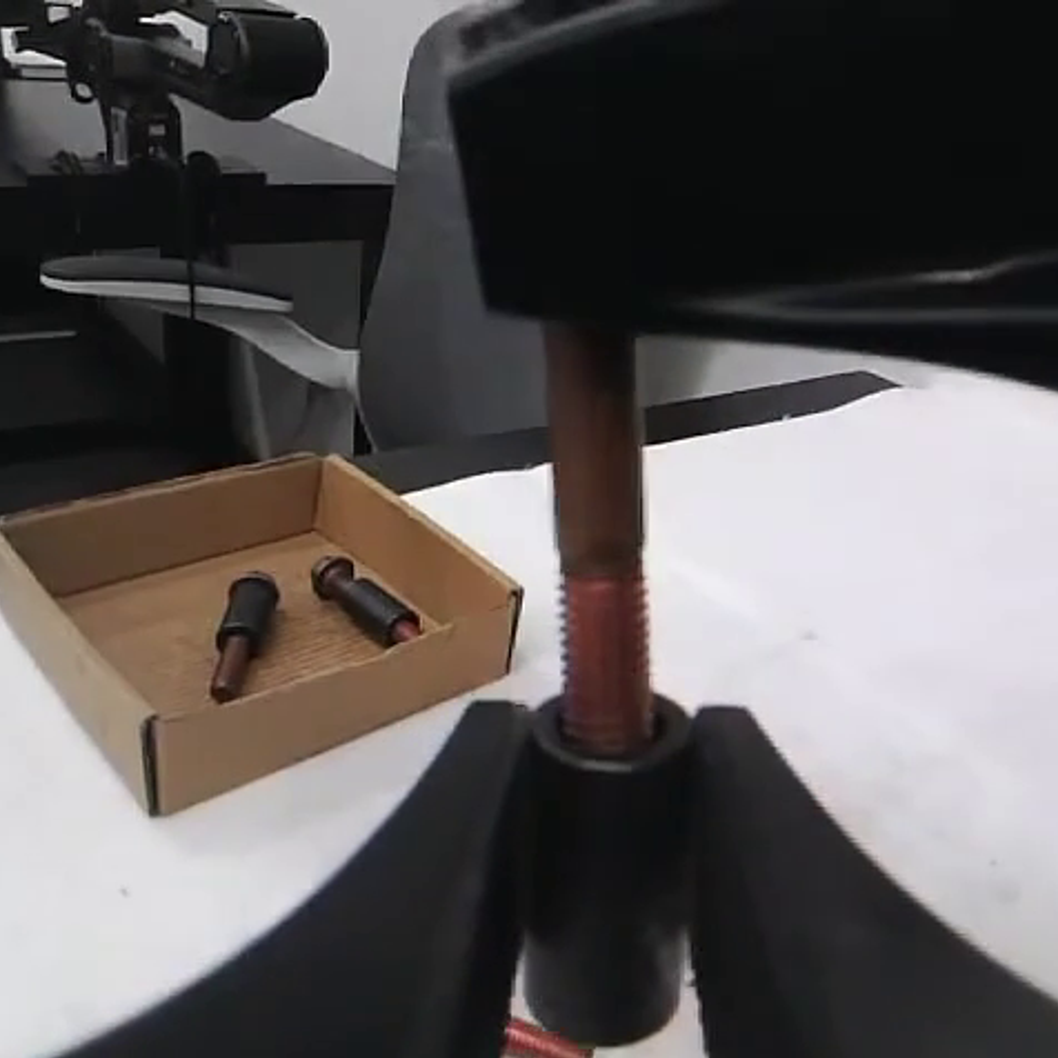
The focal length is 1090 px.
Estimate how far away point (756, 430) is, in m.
0.733
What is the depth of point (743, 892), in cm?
8.6
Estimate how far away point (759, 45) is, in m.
0.080
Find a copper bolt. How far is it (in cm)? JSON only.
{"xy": [592, 405], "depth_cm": 9.6}
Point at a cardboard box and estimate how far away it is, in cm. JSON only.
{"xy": [110, 583], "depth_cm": 47.4}
